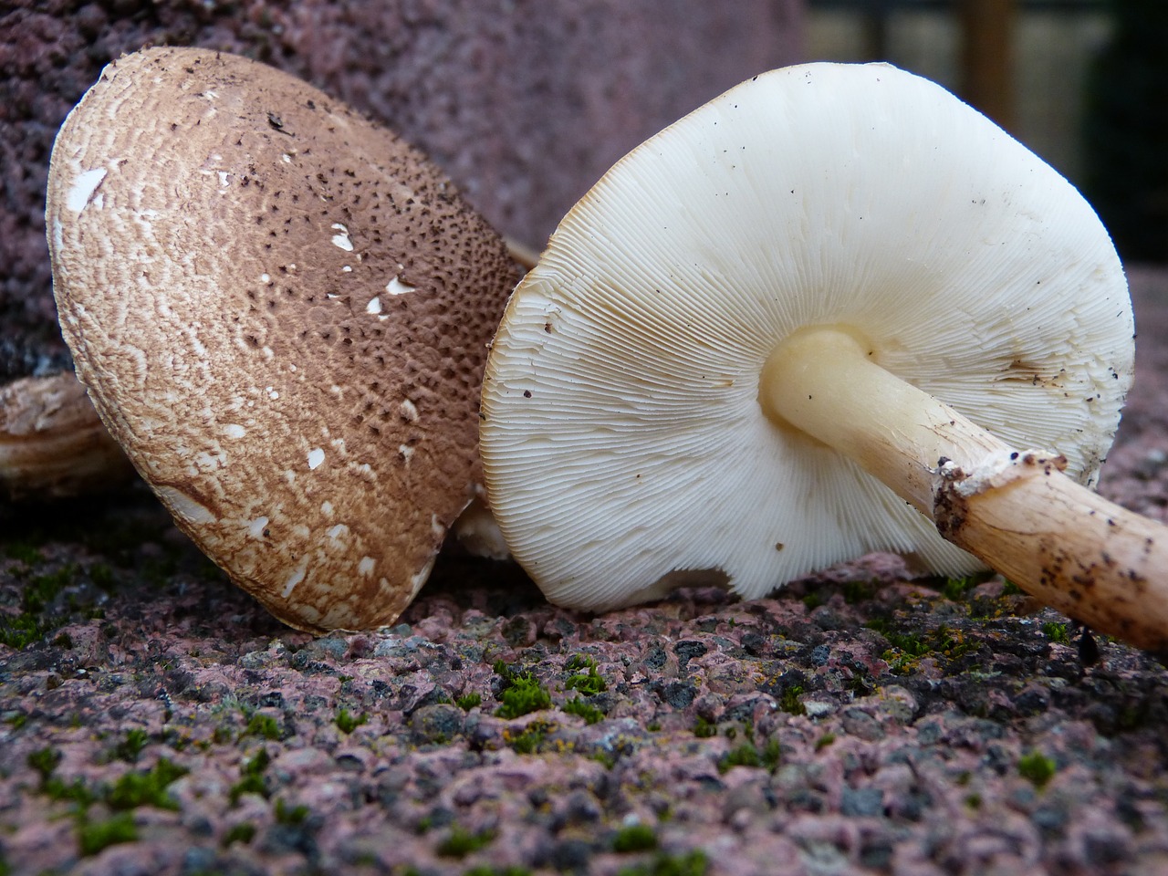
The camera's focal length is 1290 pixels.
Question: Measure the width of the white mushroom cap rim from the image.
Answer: about 7.9 centimetres

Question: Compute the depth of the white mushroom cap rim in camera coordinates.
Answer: about 15.0 centimetres

